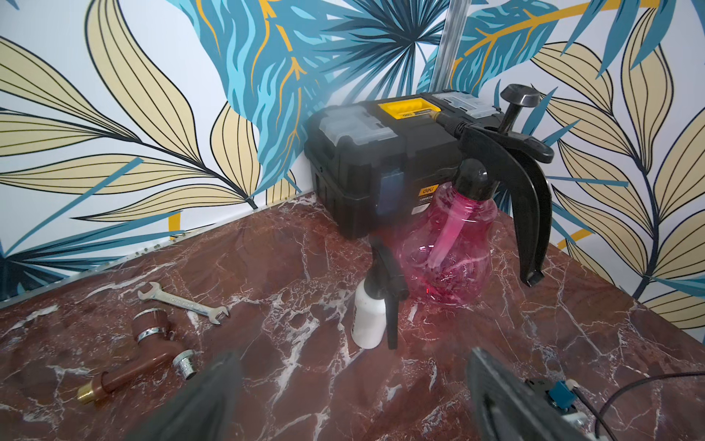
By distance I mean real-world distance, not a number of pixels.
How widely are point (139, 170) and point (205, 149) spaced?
0.10 metres

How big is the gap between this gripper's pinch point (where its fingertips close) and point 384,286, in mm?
144

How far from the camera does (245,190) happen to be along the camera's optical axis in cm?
52.6

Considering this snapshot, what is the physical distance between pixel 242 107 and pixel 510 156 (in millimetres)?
421

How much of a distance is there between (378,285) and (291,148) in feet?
1.24

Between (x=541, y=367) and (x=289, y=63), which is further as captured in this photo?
(x=289, y=63)

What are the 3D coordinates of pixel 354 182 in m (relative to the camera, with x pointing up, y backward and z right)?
(0.055, -0.397, 0.003)

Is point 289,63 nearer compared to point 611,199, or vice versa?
point 289,63

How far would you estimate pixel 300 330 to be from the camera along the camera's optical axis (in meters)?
0.37

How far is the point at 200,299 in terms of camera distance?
388 mm

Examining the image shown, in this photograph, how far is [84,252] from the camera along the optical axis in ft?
1.35

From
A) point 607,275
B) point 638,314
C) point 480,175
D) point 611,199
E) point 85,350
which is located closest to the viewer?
point 480,175

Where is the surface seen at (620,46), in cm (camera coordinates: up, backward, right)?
(26.5, -40.3, 43.9)

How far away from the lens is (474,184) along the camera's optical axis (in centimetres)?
28.5

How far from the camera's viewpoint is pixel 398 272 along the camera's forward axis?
8.80 inches

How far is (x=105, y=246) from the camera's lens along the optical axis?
0.42 meters

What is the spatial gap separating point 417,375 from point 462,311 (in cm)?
12.8

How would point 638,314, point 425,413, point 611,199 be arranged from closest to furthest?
point 425,413 < point 638,314 < point 611,199

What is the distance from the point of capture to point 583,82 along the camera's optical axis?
452 mm

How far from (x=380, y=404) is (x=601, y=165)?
56.3 centimetres

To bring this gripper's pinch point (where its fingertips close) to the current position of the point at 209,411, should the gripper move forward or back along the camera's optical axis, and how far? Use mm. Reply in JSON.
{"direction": "back", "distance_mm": 17}

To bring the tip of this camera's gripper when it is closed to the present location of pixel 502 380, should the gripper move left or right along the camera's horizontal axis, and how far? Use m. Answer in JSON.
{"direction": "right", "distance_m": 0.046}

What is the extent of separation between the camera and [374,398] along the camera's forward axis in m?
0.32

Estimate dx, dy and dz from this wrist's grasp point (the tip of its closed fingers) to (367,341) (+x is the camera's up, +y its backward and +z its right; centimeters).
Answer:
(-10.7, -24.5, 2.1)

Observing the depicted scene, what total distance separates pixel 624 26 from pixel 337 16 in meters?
0.47

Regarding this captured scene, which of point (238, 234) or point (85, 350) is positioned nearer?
point (85, 350)

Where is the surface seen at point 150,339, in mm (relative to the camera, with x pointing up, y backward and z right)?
(-145, -317, -259)
